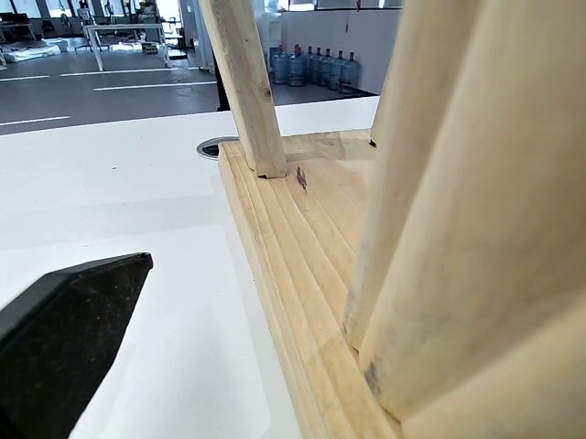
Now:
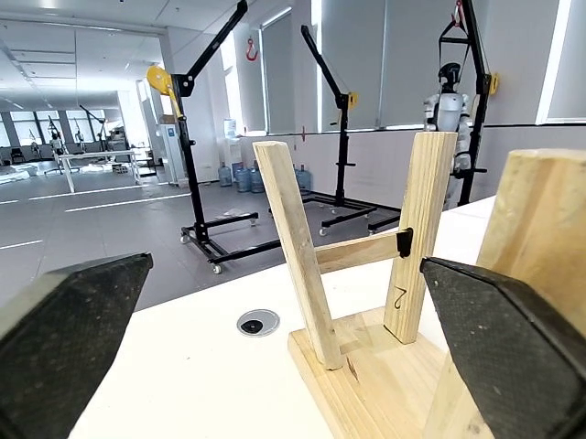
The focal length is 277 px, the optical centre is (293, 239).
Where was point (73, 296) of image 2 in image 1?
on the gripper
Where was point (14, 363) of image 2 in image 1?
on the gripper
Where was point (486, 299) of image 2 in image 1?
on the gripper
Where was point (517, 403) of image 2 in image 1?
on the gripper
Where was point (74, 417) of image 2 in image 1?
on the gripper
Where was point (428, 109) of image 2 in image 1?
out of view
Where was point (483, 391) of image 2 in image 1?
on the gripper
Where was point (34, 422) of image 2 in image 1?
on the gripper
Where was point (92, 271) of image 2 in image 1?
on the gripper
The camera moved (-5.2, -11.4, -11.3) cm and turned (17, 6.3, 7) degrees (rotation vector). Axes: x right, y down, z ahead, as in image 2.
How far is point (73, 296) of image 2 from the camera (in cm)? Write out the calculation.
In image 1: it moves with the camera, so can't triangulate
Depth ≈ 6.2 cm
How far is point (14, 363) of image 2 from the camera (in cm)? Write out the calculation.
In image 1: it moves with the camera, so can't triangulate
Depth ≈ 4.6 cm
